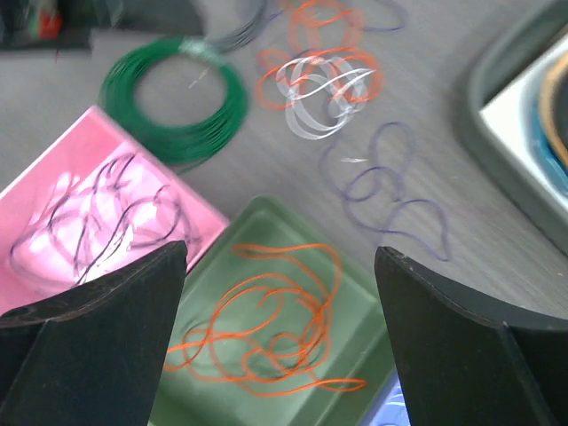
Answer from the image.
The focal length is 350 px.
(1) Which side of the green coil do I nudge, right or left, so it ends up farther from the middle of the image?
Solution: Right.
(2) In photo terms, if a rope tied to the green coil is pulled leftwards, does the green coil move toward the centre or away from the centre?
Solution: Away from the centre.
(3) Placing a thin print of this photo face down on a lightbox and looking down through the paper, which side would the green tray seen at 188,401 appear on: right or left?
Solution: Right.
